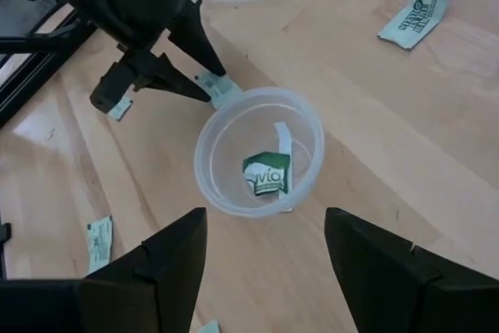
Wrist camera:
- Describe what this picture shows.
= Seen between two dark gripper fingers, a wooden table holds a round translucent bowl with a green-and-white packet in it and several pale packets scattered around, while another black gripper holds a pale packet by the bowl's rim.
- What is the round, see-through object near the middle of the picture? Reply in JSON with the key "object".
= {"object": "bowl"}
- How far must the jaws travel forward to reach the level of the packet at pixel (264,174) in inches? Digits only.
= 6.1
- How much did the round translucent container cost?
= The photo doesn't show what the container cost, so I can't tell.
